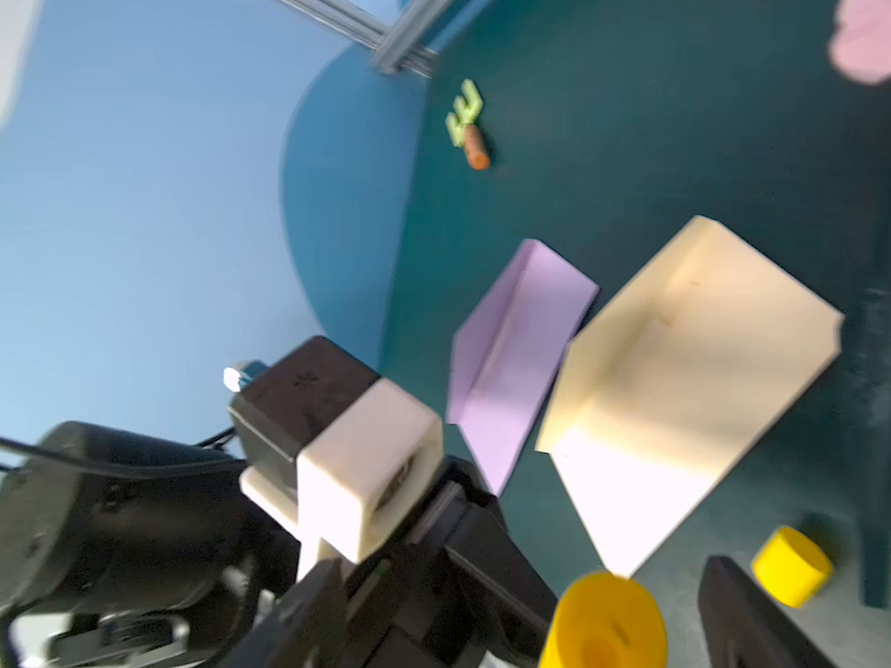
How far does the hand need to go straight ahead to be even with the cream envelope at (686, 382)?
205 mm
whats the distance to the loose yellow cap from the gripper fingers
199 mm
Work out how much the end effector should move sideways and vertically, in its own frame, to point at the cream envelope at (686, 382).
Right: 113 mm, then down: 85 mm
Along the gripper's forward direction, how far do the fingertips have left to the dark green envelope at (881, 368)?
138 mm
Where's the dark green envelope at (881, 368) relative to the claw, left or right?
Right
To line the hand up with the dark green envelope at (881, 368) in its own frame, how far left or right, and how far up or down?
Right: 179 mm, then down: 34 mm
